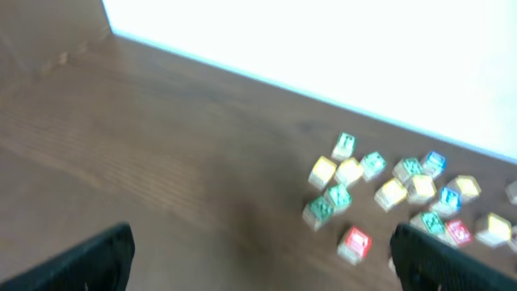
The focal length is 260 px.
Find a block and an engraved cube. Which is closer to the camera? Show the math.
Block: pixel (354, 246), depth ≈ 34.9 cm
Engraved cube: pixel (372, 162), depth ≈ 44.2 cm
Depths: 34.9 < 44.2
Closer to the camera: block
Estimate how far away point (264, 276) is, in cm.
34.1
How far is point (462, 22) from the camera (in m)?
0.39
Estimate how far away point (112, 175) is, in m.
0.40
